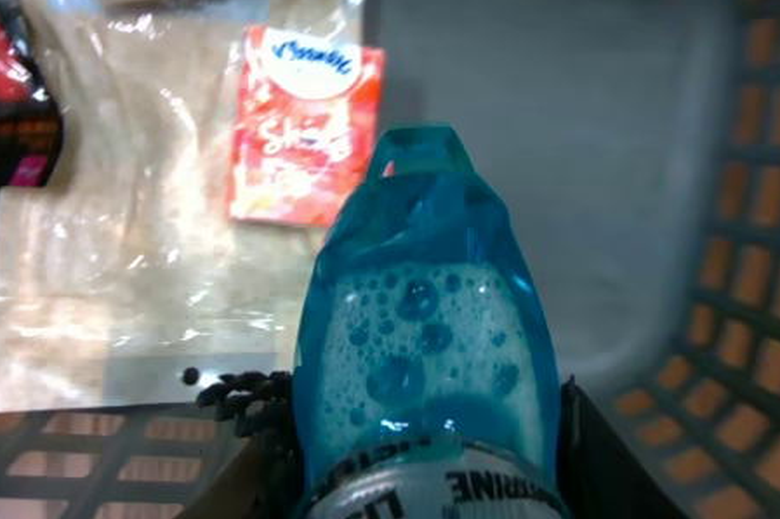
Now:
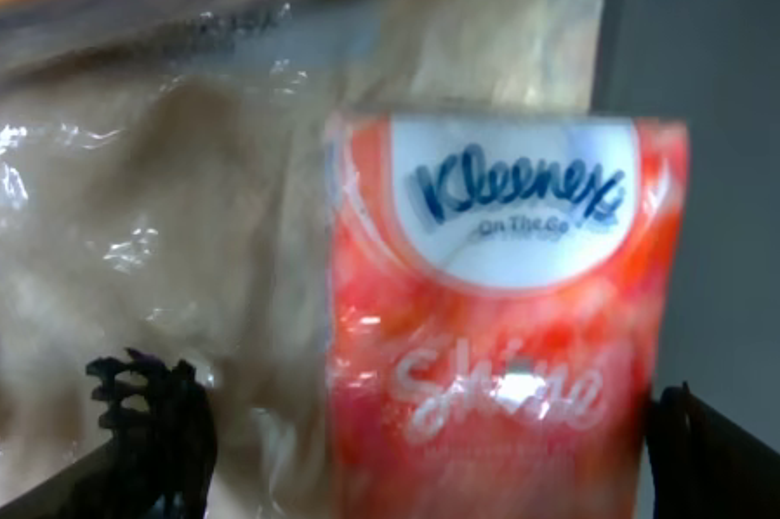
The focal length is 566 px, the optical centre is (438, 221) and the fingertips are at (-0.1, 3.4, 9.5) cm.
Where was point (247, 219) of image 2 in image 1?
[208, 79]
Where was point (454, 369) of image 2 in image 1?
[284, 130]
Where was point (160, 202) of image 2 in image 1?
[174, 64]
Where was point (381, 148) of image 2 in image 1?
[261, 36]
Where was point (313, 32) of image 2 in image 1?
[241, 5]
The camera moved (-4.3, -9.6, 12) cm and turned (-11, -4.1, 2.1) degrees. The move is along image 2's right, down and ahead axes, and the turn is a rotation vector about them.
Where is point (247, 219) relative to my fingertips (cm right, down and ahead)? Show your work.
Match in image 1: (208, 79)
Lens distortion: small
With the camera's turn undone = (208, 79) rotated by (11, 4.1, -2.1) degrees = (233, -30)
Shift in y = -30 - 219 = -249 px
Pixels from centre = -30 - 221 = -251 px
Depth = (focal length * move down - pixels from centre * move ahead) / shift = (566 * (-9.6) - (-251) * 12) / (-249) = (-5433.6 - (-3012)) / (-249) = -2421.6 / (-249) = 9.7 cm
Right of the camera = (x - centre x) * depth / focal length = (247 - 438) * 9.7 / 566 = -3.3 cm
Down from the camera = (y - centre y) * depth / focal length = (219 - 221) * 9.7 / 566 = 0.0 cm
From the fingertips = (right, down, depth) - fingertips = (-3.3, 0.0, 9.7) - (-0.1, 3.4, 9.5) = (-3.2, -3.4, 0.2) cm
Would closing now pinch that exact spot? no
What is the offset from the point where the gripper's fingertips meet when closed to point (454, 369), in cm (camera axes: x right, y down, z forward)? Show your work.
Match in image 1: (284, 130)
Lens distortion: small
With the camera's turn undone = (284, 130) rotated by (11, 4.1, -2.1) degrees = (315, 21)
Shift in y = 21 - 369 = -348 px
Pixels from centre = 21 - 221 = -200 px
Depth = (focal length * move down - pixels from centre * move ahead) / shift = (566 * (-9.6) - (-200) * 12) / (-348) = (-5433.6 - (-2400)) / (-348) = -3033.6 / (-348) = 8.7 cm
Right of the camera = (x - centre x) * depth / focal length = (454 - 438) * 8.7 / 566 = 0.2 cm
Down from the camera = (y - centre y) * depth / focal length = (369 - 221) * 8.7 / 566 = 2.3 cm
From the fingertips = (right, down, depth) - fingertips = (0.2, 2.3, 8.7) - (-0.1, 3.4, 9.5) = (0.3, -1.1, -0.8) cm
Would closing now pinch that exact spot? maybe
